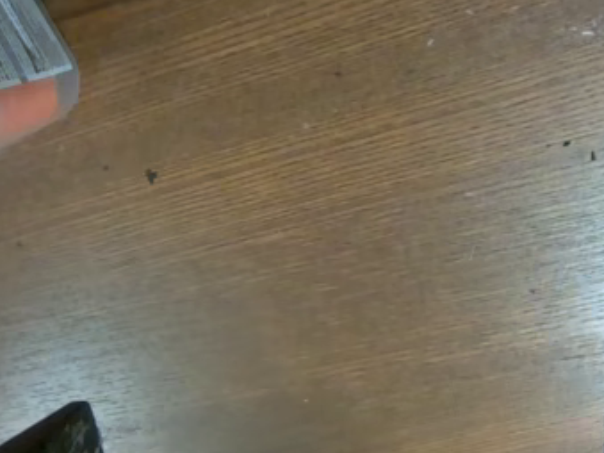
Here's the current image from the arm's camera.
farther of the spot at pixel (38, 8) and the spot at pixel (91, 293):
The spot at pixel (91, 293)
the spot at pixel (257, 148) camera range:
0.233 m
farther from lens, the spot at pixel (350, 329) or the spot at pixel (350, 122):
The spot at pixel (350, 329)
the spot at pixel (392, 348) camera range:
0.260 m
distance the spot at pixel (91, 293) to the spot at pixel (38, 8):
0.124 m
the spot at pixel (114, 191) depth from viewpoint:
0.248 m
